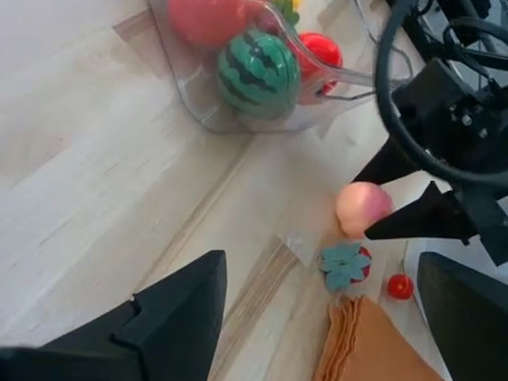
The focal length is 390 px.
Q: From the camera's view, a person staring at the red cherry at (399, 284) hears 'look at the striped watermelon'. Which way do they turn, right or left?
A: Left.
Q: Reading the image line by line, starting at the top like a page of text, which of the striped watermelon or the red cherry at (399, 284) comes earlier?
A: The striped watermelon.
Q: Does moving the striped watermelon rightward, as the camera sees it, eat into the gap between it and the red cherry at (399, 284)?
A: Yes.
